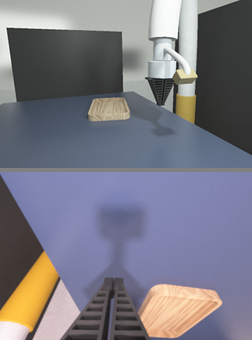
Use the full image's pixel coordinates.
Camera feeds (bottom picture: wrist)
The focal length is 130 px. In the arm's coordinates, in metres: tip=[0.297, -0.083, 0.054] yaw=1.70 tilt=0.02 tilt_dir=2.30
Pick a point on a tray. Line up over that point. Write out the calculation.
Tray: pixel (175, 309)
Spot straight below the gripper: (117, 244)
Error right in the picture: about 0.125 m
Error up in the picture: about -0.185 m
Picture right, in the arm's axes = (cos(yaw), sin(yaw)) = (cos(1.70), sin(1.70)) = (-0.129, 0.992)
Picture up, in the arm's axes = (-sin(yaw), cos(yaw)) = (-0.992, -0.129)
Move = error right * picture right + error up * picture up = 0.125 * (-0.129, 0.992) + (-0.185) * (-0.992, -0.129) = (0.167, 0.148) m
Target = tip + move = (0.297, -0.083) + (0.167, 0.148) = (0.464, 0.065) m
Distance to move = sqrt(0.167^2 + 0.148^2) = 0.223 m
Lined up before the move (within 0.02 m)? 0.223 >= 0.02, so no
